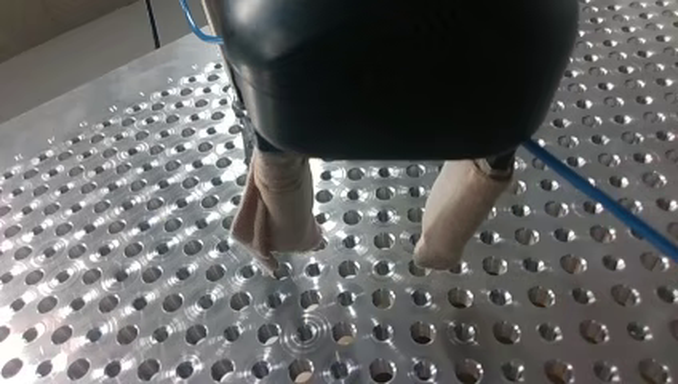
### farther from camera: point (181, 239) than point (15, 42)?
1) Yes
2) No
2

### State how much farther from the camera point (39, 52) is than point (274, 341).
1) 39.2 centimeters
2) 66.6 centimeters
3) 113.0 centimeters
4) 191.7 centimeters
4

### How distant is point (213, 175) from the perforated table at (120, 304)?
1) 7.9 centimeters
2) 3.7 centimeters
1

### What's the distance to the perforated table at (120, 304) from the camera position?
1) 28.8 centimeters
2) 20.0 centimeters
2

### What's the camera's distance to point (446, 288)?
1) 36.3 centimeters
2) 4.7 centimeters
3) 18.4 centimeters
4) 9.3 centimeters
3

### Estimate the camera's range to point (598, 34).
1) 136.5 centimeters
2) 28.7 centimeters
3) 62.6 centimeters
4) 13.2 centimeters
2

### Tell me how far into the scene point (213, 175) sits, measured from the camera.
1) 11.0 centimeters
2) 37.4 centimeters
3) 24.9 centimeters
4) 16.6 centimeters
3

